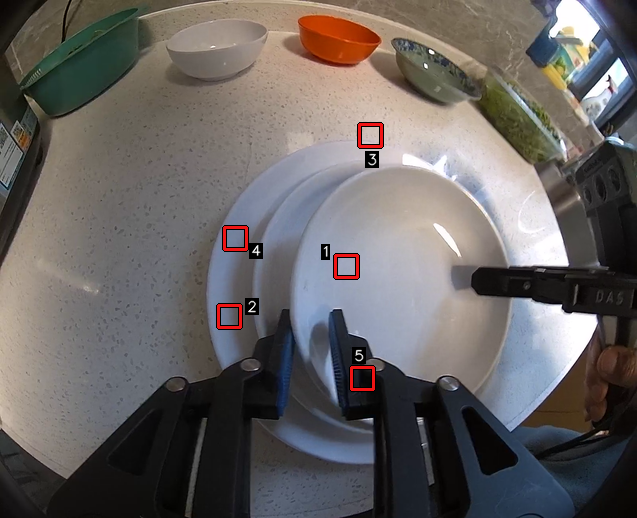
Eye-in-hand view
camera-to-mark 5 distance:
72 millimeters.
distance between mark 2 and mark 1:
76 millimeters.
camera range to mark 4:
153 millimeters.
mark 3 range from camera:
246 millimeters.
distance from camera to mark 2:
137 millimeters.
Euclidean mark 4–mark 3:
198 millimeters.
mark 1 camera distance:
145 millimeters.
